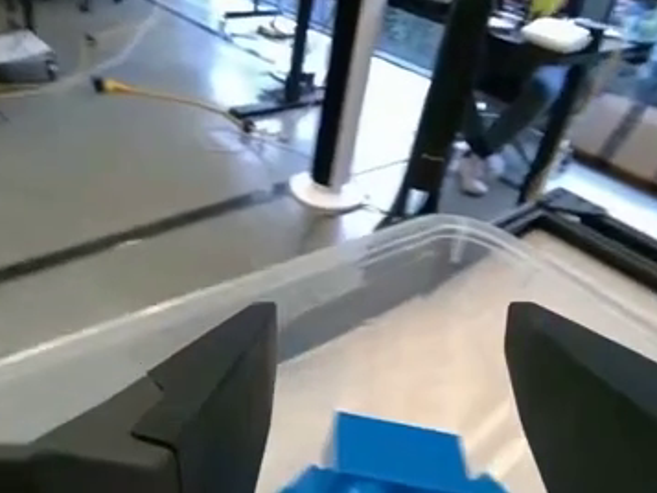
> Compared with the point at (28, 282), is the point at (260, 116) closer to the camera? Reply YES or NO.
NO
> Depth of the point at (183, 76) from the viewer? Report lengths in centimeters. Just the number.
320
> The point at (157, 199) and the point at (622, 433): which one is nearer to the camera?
point at (622, 433)
